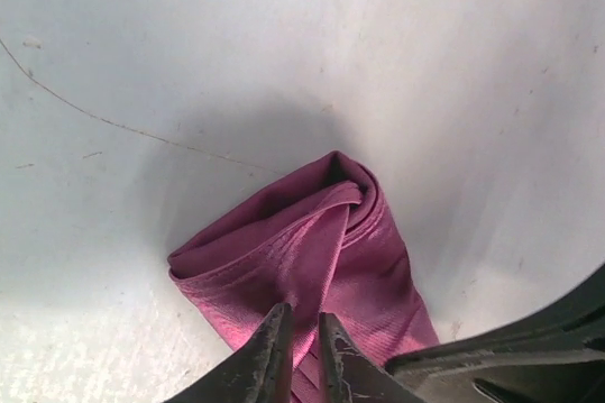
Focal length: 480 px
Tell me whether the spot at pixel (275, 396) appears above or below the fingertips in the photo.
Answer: below
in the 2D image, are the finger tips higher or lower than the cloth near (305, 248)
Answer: lower
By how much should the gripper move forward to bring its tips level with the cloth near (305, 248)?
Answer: 1.1 in
